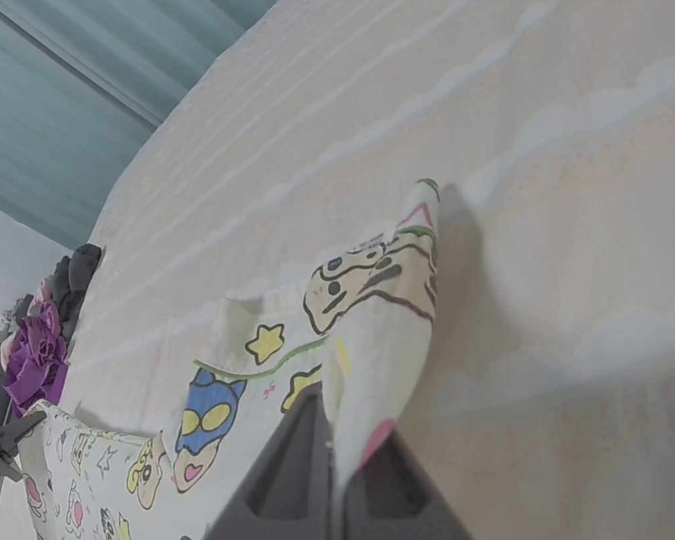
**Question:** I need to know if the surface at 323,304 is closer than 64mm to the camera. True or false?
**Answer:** false

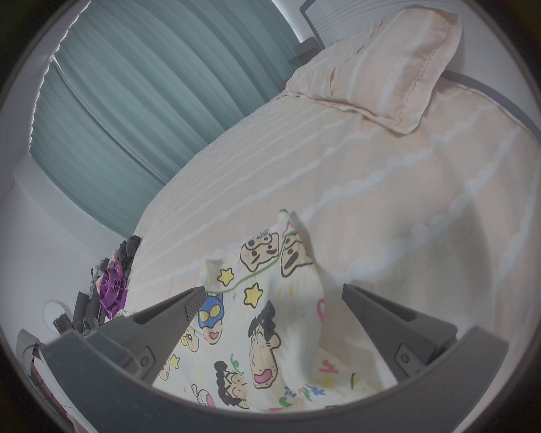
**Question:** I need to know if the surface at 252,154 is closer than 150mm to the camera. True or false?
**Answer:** false

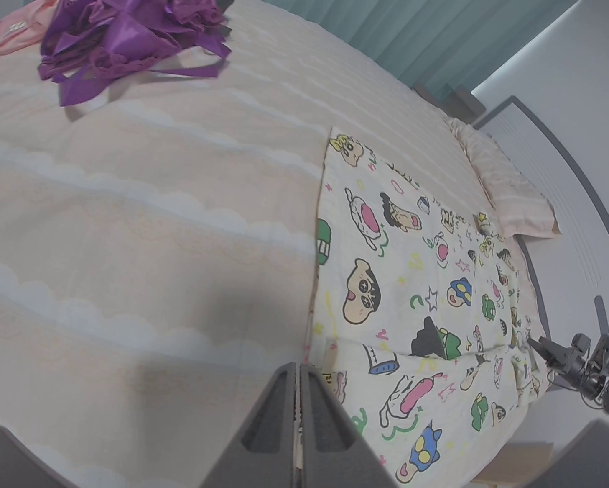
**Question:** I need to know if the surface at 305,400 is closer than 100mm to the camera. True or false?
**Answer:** true

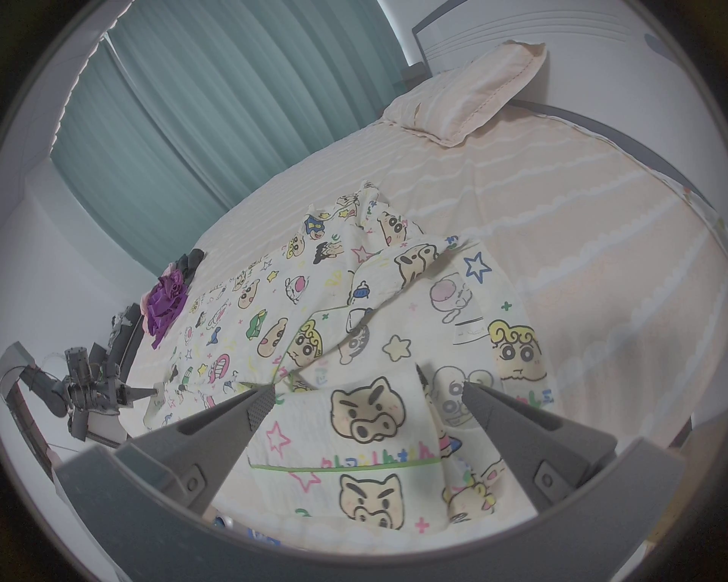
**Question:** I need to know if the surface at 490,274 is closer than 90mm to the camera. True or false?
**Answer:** false

